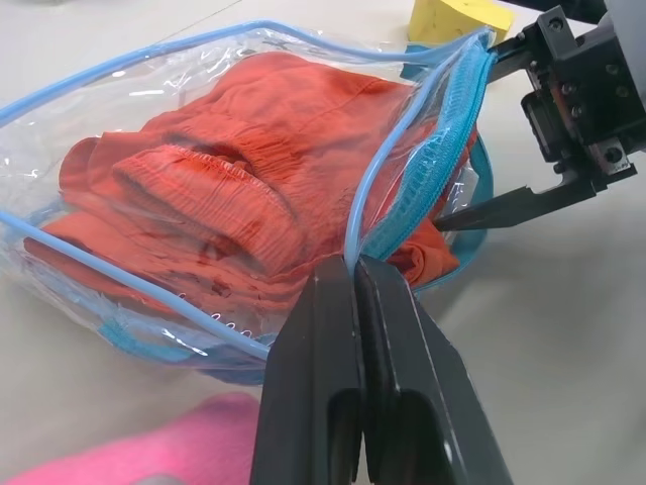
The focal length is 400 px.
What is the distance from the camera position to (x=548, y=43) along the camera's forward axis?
160mm

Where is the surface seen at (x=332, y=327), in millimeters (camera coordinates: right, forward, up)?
(2, 65, -14)

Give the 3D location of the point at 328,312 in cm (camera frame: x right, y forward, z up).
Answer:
(0.1, 6.8, -1.2)

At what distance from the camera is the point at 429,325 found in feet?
0.220

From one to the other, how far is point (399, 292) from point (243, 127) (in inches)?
5.60

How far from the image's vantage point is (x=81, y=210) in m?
0.169

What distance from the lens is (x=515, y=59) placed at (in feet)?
0.588

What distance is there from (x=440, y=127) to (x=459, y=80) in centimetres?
2.6

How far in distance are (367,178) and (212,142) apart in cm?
9.8

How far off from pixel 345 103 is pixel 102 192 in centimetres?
12.3

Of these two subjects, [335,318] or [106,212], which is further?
[106,212]

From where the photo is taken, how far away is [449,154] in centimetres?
10.6

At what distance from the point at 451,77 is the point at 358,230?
0.068 meters

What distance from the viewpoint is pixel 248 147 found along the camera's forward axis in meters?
0.181

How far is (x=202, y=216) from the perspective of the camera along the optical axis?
0.525 feet

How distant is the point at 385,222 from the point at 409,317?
38 mm

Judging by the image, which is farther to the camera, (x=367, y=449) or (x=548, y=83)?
(x=548, y=83)

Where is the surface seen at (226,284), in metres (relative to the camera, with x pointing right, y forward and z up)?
(-0.036, 0.149, -0.015)

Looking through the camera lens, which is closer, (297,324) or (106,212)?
(297,324)

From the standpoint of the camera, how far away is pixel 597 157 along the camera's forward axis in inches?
6.44

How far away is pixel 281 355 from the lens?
0.064 meters
